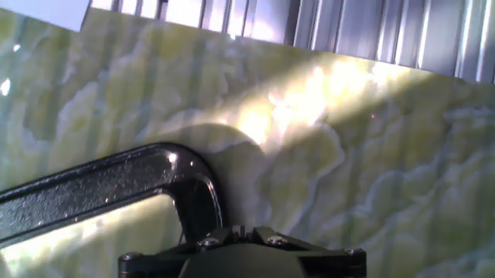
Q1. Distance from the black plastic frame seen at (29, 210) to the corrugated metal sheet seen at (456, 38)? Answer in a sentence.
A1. The Euclidean distance from the corrugated metal sheet seen at (456, 38) to the black plastic frame seen at (29, 210) measures 40.6 centimeters.

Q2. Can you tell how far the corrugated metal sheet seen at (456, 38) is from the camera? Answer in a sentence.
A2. The corrugated metal sheet seen at (456, 38) sits 32.7 centimeters from the camera.

